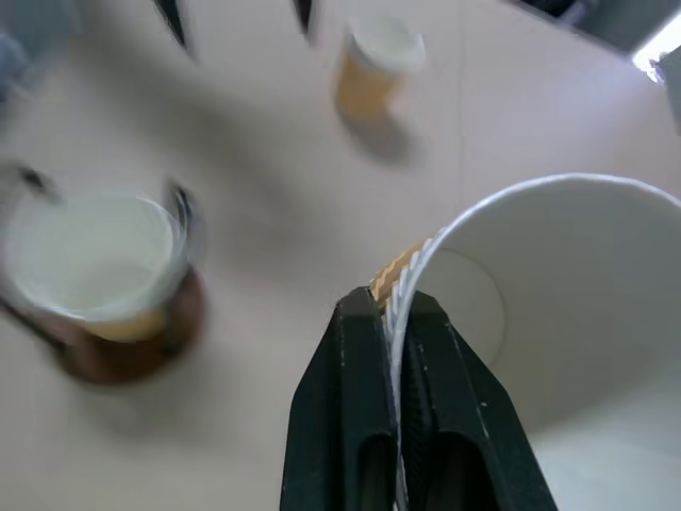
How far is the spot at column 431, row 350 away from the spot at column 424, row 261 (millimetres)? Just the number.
17
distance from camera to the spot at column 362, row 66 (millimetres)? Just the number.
371
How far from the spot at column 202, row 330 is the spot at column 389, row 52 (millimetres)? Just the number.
281
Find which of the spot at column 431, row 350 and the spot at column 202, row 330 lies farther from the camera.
spot at column 202, row 330
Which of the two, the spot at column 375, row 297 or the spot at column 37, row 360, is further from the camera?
spot at column 37, row 360
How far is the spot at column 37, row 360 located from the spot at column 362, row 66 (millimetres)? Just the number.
330
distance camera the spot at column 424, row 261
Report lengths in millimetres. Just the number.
75
